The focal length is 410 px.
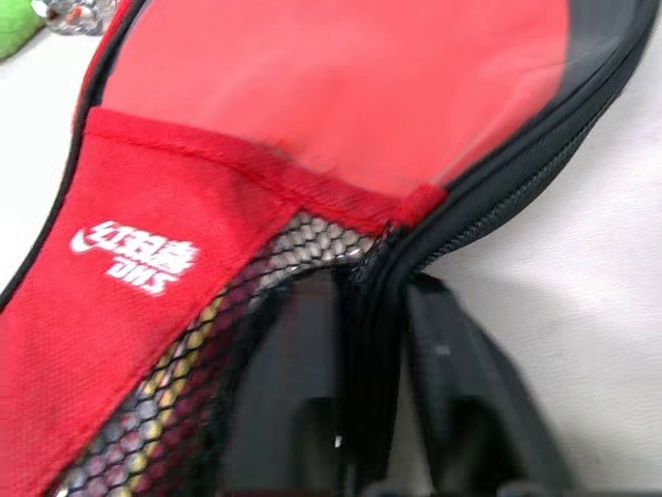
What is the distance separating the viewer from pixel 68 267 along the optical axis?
0.092 m

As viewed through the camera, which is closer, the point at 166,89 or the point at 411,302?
the point at 411,302

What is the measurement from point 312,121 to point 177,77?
1.84 inches

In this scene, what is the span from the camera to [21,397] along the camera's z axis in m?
0.077

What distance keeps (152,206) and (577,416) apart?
10.7cm

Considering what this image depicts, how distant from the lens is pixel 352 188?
0.095 metres

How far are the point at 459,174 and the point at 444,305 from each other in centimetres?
3.0

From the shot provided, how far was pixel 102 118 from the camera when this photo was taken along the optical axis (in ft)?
0.370

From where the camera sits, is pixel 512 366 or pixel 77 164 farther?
pixel 77 164

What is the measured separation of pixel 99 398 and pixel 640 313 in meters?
0.118

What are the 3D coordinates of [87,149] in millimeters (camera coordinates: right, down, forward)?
(-65, -27, 110)

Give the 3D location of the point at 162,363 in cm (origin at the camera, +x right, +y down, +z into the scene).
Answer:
(-3.2, 2.2, 7.9)

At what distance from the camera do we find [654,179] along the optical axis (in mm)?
106

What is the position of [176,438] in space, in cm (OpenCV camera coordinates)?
(-2.7, 3.4, 7.3)

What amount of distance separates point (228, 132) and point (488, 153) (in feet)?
0.214

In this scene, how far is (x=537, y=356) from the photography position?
0.306 feet

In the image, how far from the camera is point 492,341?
0.071 metres

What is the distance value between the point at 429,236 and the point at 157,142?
7.2cm

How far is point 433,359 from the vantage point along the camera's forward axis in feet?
0.218

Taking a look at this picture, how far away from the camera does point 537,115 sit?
0.090 m

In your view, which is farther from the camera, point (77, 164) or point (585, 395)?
point (77, 164)
